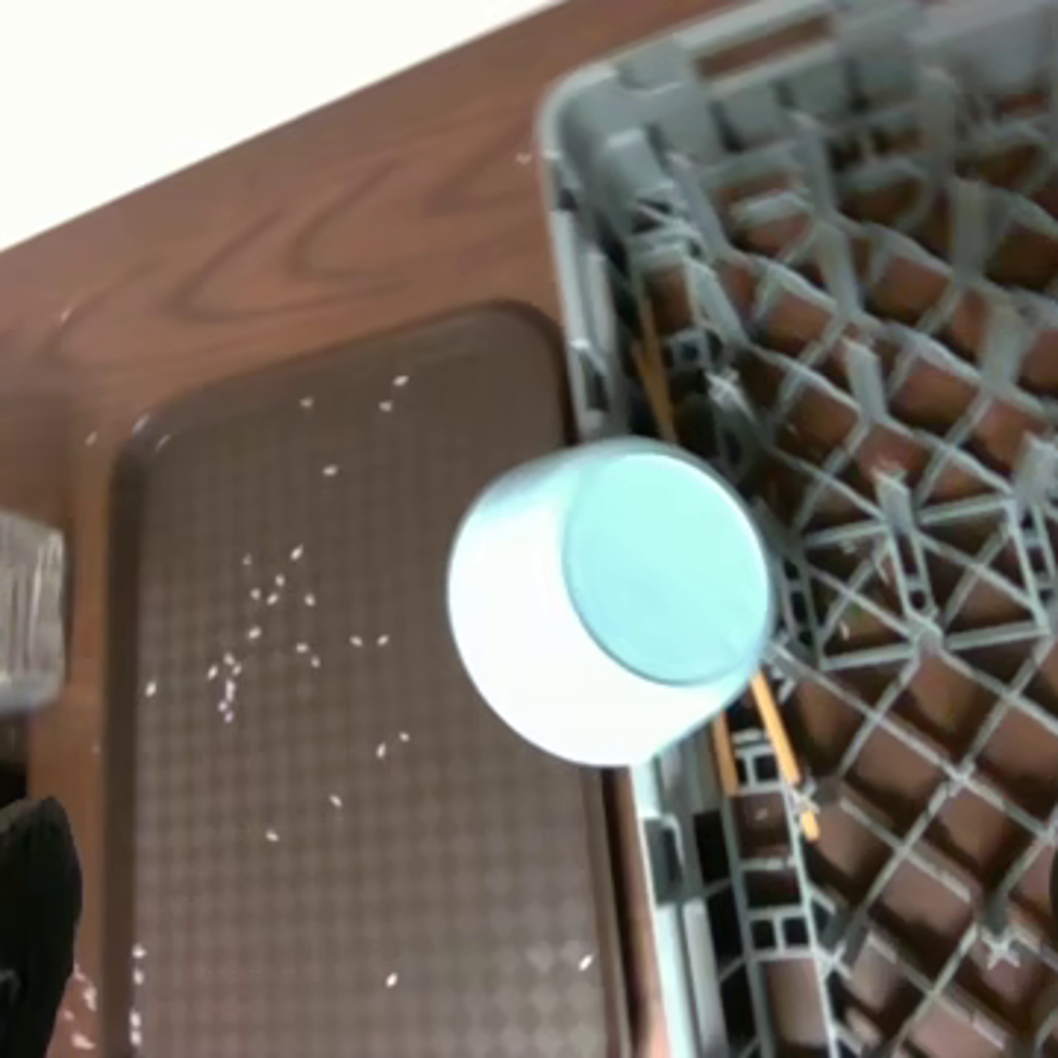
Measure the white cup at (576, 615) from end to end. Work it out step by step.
Actual size ~ 11.1 cm
Opposite edges: (475, 684), (741, 506)
Size in pixels = sqrt((741 - 475)**2 + (684 - 506)**2) = 320 px
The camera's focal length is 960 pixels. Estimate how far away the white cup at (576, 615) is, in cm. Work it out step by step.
Distance from the camera = focal length * actual size / size in pixels = 960 * 11.1 / 320 = 33.3 cm
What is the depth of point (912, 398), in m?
0.43
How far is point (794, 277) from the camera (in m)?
0.45
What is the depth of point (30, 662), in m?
0.56
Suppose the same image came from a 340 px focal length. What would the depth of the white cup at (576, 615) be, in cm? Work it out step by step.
Distance from the camera = focal length * actual size / size in pixels = 340 * 11.1 / 320 = 11.8 cm
